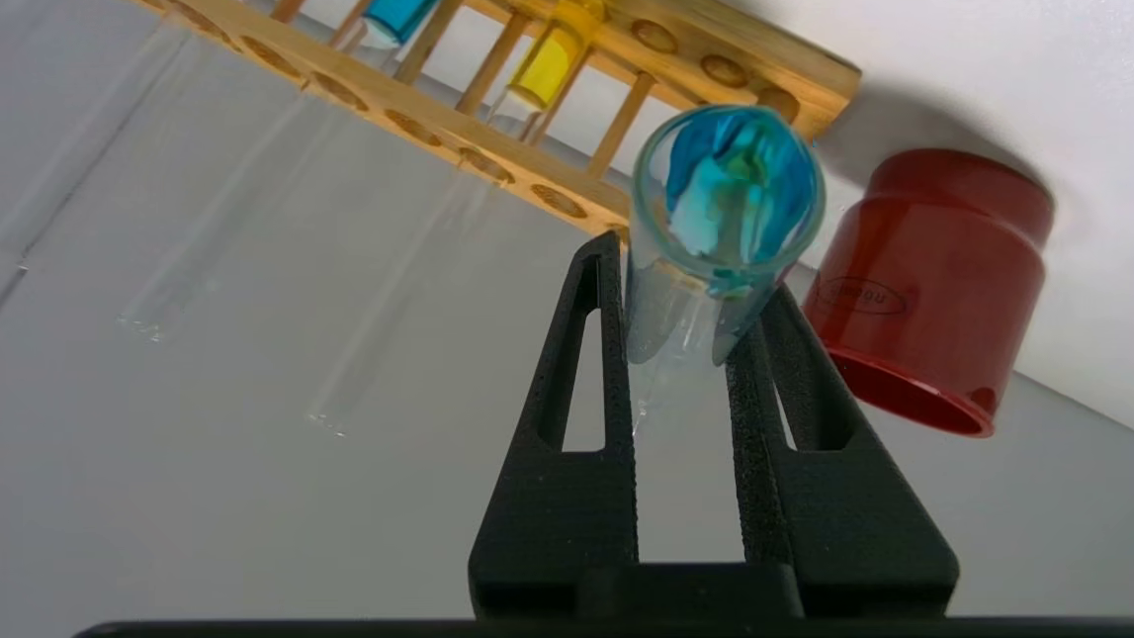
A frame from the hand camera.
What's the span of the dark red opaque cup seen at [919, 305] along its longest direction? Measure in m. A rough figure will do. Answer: approximately 0.11 meters
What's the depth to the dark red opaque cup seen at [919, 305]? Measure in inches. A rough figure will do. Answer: approximately 9 inches
